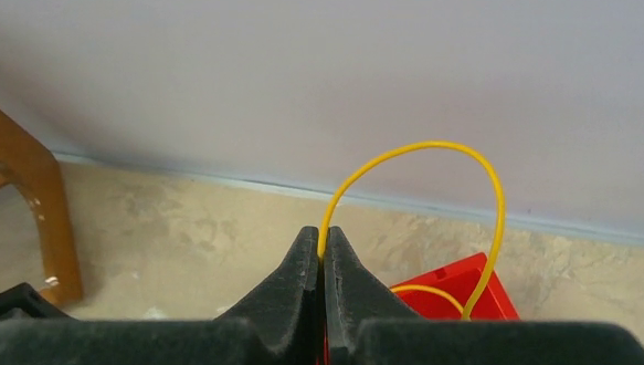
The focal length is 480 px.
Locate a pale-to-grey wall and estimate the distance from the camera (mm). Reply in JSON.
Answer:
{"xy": [511, 45], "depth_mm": 262}

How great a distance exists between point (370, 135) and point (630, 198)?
207mm

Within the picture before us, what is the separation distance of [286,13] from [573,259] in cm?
31.0

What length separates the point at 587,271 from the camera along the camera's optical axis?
1.299 ft

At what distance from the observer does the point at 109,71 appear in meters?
0.381

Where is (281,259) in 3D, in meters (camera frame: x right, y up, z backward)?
(-0.038, -0.071, -0.446)

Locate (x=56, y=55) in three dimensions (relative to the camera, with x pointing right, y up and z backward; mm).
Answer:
(-209, 100, -377)

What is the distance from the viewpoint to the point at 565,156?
0.338m

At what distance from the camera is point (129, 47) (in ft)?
1.132

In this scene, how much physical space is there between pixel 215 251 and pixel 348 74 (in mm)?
232

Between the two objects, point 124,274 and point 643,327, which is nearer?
point 643,327

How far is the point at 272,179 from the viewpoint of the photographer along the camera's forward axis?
0.486m

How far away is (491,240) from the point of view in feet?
1.385

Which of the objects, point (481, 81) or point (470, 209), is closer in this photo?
point (481, 81)

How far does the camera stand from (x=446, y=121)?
0.335 meters

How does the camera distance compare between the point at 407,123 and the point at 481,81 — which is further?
the point at 407,123

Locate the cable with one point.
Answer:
(423,145)

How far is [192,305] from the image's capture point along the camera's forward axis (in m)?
0.438

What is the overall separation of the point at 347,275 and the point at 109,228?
1.490 feet
